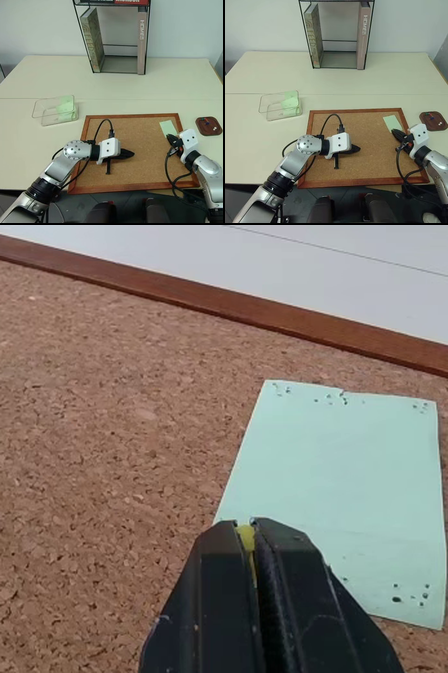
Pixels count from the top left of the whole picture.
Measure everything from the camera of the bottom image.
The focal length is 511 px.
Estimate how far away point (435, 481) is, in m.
0.130
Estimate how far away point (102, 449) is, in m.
0.135
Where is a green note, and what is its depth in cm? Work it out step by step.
Location: (357, 503)
Edges: (225, 487), (443, 516)
Size in the image = √((443 − 225)² + (516 − 487)²) = 220 px
Actual size ≈ 5.3 cm
Depth = focal length × actual size ÷ size in the image = 511 × 5.3 ÷ 220 = 12.3 cm
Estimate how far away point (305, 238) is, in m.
0.265
